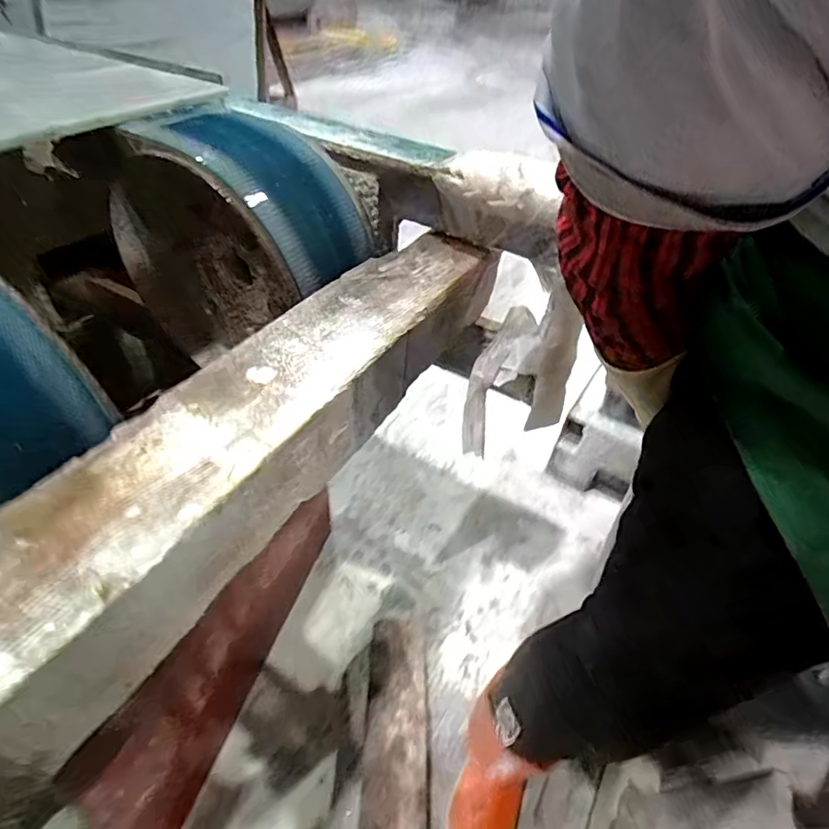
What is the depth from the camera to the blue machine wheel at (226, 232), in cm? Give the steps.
Edges: (121, 124), (256, 331)
Physical size across the view ~ 27.2 cm
Size in pixels = sqrt((256 - 121)**2 + (331 - 124)**2) = 247 px
Focal length ~ 500 px
Depth = focal length * physical size / size in pixels = 500 * 27.2 / 247 = 55.1 cm
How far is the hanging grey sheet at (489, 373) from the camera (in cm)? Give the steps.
Edges: (538, 324), (462, 449)
Physical size across the view ~ 17.6 cm
Size in pixels = sqrt((538 - 462)**2 + (449 - 324)**2) = 146 px
Depth = focal length * physical size / size in pixels = 500 * 17.6 / 146 = 60.3 cm
